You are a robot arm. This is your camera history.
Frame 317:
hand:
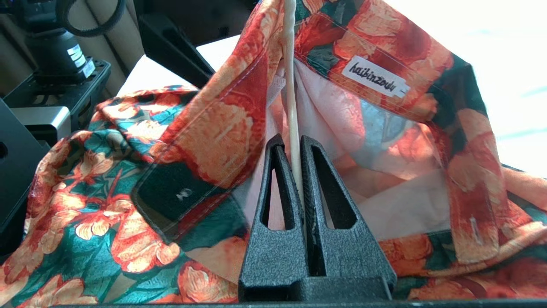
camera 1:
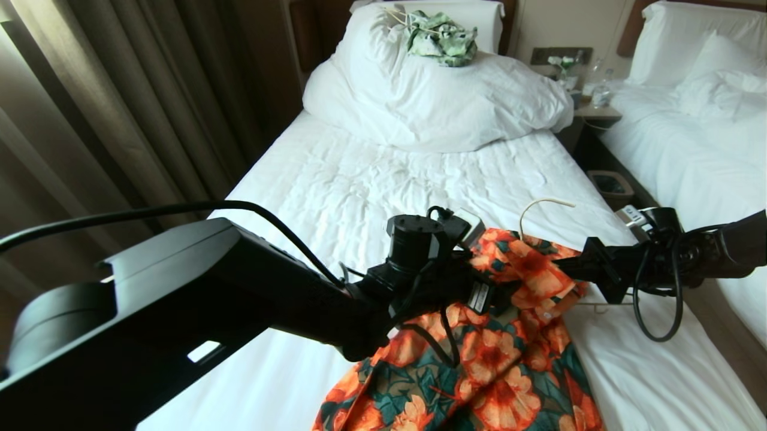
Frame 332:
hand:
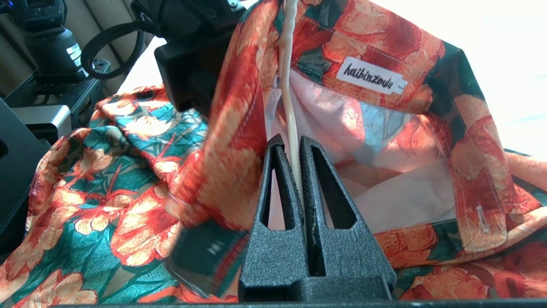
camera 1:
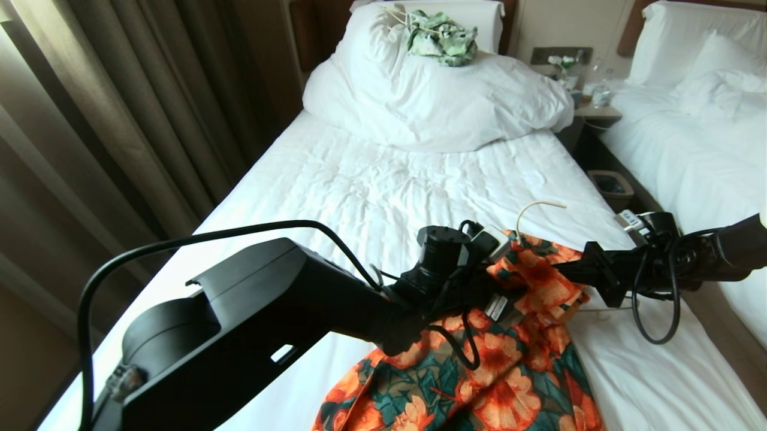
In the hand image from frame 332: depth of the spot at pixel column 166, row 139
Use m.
0.345
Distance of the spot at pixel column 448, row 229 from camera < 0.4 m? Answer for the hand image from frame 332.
yep
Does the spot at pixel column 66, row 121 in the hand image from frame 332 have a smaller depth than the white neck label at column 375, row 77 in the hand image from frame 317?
nope
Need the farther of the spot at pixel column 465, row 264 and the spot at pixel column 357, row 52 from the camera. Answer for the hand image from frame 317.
spot at pixel column 465, row 264
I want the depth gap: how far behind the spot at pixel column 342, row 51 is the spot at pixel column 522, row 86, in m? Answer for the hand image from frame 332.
0.168
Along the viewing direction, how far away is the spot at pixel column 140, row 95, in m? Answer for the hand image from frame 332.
0.448
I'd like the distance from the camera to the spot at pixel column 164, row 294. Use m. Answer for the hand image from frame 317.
0.214
